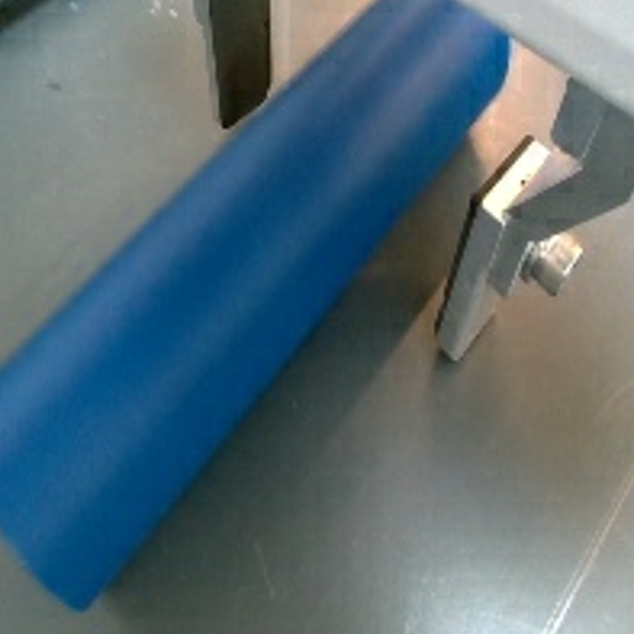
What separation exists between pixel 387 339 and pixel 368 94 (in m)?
0.05

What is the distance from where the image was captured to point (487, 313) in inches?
5.10

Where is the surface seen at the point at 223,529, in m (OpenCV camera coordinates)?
(-0.022, 0.037, 0.118)

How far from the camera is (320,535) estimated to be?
0.12m

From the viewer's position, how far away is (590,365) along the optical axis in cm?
13.1

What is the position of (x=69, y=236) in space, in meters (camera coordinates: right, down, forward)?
(-0.079, -0.019, 0.157)

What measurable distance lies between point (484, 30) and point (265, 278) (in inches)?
3.22

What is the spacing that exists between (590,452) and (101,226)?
146mm

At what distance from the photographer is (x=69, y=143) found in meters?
0.17

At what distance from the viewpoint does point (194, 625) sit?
0.11 m

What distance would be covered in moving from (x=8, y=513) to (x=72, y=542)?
0.037 feet

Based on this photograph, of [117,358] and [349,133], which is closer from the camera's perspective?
[117,358]

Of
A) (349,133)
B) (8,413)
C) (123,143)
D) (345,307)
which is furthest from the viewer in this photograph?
(123,143)

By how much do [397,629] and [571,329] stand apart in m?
0.07

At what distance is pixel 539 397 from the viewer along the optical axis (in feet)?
0.42

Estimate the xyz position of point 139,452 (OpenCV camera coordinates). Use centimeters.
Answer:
(-3.3, 1.9, 9.4)

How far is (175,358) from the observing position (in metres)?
0.10

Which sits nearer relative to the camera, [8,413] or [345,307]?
[8,413]

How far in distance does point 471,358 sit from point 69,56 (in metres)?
0.18

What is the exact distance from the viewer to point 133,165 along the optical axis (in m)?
0.17

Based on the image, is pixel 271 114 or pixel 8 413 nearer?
pixel 8 413

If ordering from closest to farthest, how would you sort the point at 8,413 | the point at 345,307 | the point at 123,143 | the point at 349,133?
the point at 8,413
the point at 349,133
the point at 345,307
the point at 123,143

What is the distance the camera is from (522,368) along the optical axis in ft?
0.43
